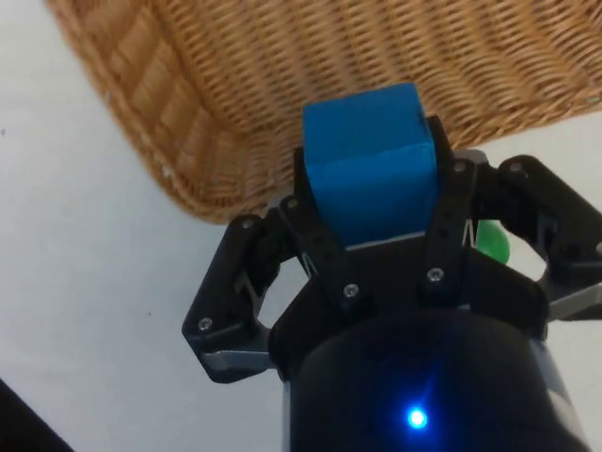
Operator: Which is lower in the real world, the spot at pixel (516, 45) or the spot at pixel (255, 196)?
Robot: the spot at pixel (516, 45)
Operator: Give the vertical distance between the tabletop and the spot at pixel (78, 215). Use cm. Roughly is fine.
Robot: 0 cm
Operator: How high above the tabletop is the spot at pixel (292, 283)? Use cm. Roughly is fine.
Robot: 0 cm
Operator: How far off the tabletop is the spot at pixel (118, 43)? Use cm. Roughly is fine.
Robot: 5 cm
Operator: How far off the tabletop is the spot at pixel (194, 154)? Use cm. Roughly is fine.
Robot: 4 cm
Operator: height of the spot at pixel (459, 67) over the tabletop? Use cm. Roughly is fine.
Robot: 2 cm
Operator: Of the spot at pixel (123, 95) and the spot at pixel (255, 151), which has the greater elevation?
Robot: the spot at pixel (123, 95)
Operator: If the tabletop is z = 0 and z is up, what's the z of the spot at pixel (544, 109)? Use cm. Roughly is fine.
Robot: 7 cm
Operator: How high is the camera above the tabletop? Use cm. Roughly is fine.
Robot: 35 cm
